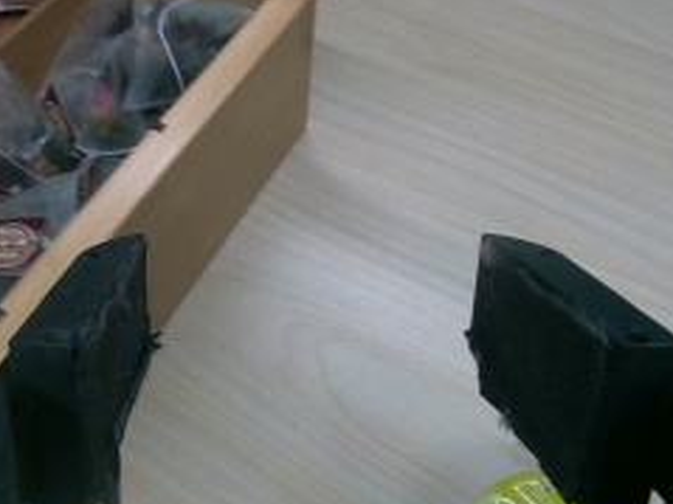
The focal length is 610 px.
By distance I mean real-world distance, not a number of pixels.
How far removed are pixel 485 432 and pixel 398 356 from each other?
38 mm

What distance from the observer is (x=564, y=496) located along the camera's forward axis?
0.081m

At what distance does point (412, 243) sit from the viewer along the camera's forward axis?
253 millimetres

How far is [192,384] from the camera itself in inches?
8.46

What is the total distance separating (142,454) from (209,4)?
0.522 ft

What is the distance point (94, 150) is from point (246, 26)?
6.5 centimetres

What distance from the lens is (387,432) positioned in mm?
215

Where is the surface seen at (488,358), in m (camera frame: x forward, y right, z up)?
(0.099, 0.023, -0.016)

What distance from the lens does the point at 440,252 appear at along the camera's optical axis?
25.2 centimetres

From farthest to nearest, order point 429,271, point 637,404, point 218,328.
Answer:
point 429,271 > point 218,328 > point 637,404

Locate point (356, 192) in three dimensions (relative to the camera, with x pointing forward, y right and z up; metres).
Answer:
(0.263, 0.008, 0.025)

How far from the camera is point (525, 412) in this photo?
8.9cm

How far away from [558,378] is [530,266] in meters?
0.016

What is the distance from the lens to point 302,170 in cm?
26.6

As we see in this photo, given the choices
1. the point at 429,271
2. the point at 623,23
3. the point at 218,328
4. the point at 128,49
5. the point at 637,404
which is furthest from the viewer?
the point at 623,23

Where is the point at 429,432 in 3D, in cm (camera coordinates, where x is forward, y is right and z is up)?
(21.6, 3.1, -6.1)

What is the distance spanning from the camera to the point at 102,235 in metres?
0.157

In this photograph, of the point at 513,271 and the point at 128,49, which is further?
the point at 128,49

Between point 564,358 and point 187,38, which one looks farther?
point 187,38

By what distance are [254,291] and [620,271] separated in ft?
0.472

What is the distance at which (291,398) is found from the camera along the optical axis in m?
0.217

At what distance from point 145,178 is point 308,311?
9.0 centimetres

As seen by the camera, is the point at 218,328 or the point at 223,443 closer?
the point at 223,443
